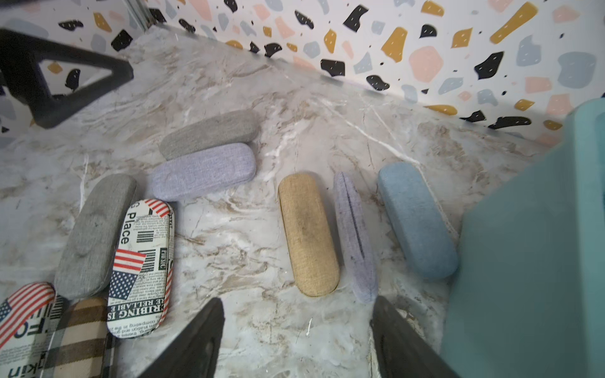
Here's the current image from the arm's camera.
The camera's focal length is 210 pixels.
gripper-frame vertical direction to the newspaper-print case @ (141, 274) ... Down.
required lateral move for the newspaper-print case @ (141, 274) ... Left.
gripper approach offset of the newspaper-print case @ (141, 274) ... 128 mm.
